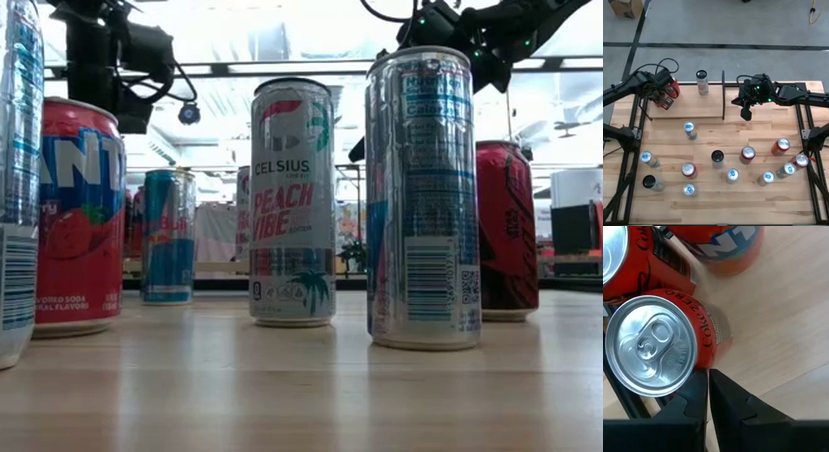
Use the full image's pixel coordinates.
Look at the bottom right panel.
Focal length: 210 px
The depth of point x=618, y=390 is 0.27 m.
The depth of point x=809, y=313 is 0.20 m.
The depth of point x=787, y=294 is 0.21 m.
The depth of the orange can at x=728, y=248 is 0.13 m.
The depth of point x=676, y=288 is 0.16 m.
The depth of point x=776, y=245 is 0.20 m.
